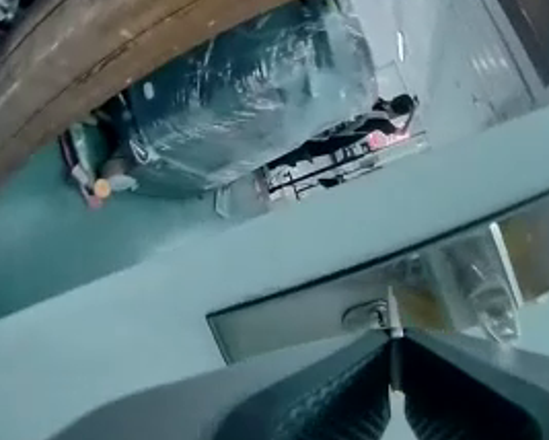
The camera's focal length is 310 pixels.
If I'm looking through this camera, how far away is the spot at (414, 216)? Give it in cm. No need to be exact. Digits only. 20
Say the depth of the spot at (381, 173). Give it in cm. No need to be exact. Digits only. 21
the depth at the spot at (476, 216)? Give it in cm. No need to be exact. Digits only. 18
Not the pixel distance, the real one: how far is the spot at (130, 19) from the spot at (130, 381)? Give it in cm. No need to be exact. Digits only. 41
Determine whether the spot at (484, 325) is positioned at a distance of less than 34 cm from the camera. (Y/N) Y
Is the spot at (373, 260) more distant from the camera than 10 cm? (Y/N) Y
